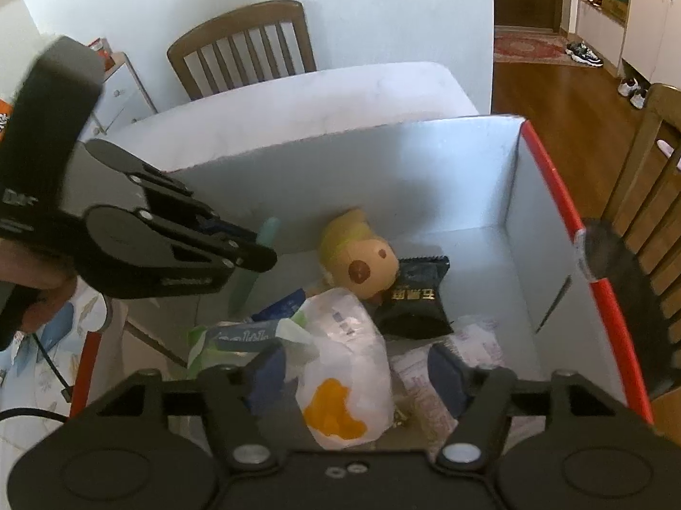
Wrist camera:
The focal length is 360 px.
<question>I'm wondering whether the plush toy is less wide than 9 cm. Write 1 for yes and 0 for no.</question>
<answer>1</answer>
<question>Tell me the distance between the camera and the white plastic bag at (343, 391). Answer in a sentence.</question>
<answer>I'd say 13.6 cm.</answer>
